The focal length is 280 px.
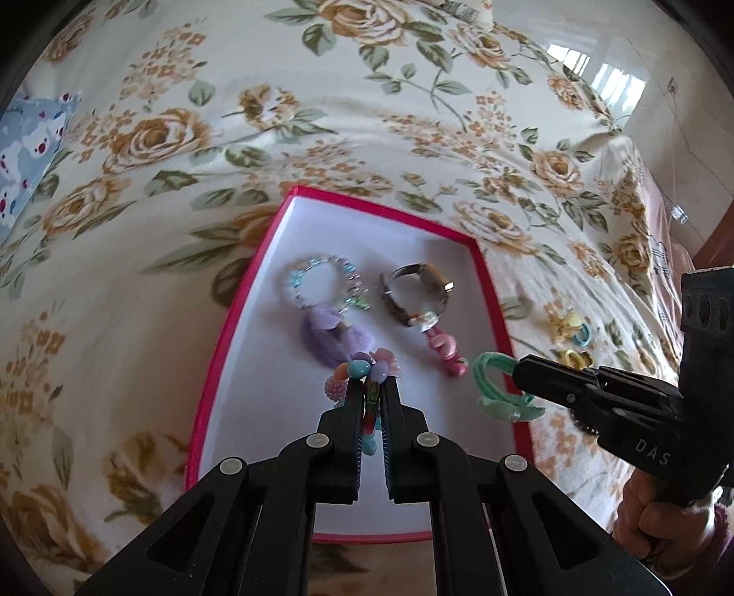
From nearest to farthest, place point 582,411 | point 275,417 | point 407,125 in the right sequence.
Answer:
point 582,411, point 275,417, point 407,125

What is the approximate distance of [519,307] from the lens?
29.5 cm

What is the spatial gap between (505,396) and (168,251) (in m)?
0.285

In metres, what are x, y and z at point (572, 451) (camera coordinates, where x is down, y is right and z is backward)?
(0.126, 0.184, -0.189)

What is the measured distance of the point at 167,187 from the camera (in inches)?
10.28

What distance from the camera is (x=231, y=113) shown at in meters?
0.316

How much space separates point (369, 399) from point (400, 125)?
0.509 meters

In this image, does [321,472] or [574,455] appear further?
[574,455]

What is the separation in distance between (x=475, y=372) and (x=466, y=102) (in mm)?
556

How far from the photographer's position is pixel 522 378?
0.146m

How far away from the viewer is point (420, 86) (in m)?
0.395

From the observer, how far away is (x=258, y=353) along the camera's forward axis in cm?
18.0

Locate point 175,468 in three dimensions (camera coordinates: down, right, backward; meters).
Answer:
(0.092, -0.117, -0.119)

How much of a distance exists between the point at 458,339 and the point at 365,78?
454 millimetres

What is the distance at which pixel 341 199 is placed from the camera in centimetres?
27.8

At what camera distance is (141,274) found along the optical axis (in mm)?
183

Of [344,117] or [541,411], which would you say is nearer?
[541,411]
